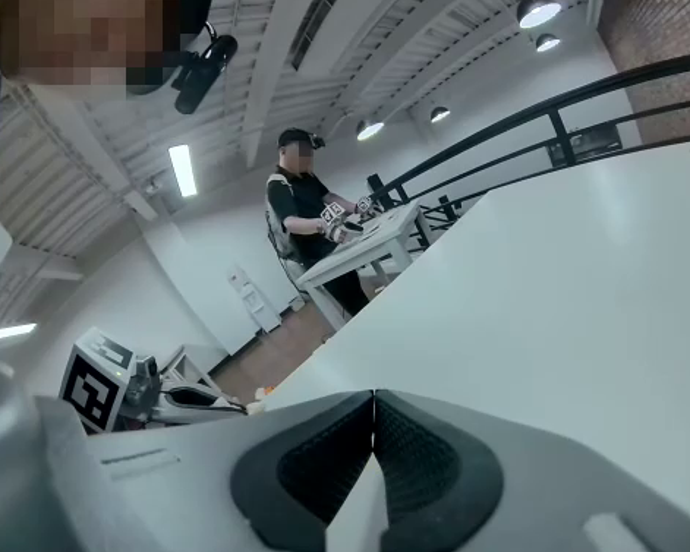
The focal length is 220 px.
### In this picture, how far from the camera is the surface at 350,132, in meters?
4.460 m or so.

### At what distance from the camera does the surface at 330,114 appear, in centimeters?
377.9 cm, roughly.

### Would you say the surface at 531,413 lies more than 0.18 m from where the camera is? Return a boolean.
False

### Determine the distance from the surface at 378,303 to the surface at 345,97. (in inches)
The distance is about 170.0 in.

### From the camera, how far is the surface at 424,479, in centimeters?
About 6.0 cm from the camera.

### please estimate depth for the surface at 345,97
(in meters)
Somewhere near 3.287 m.

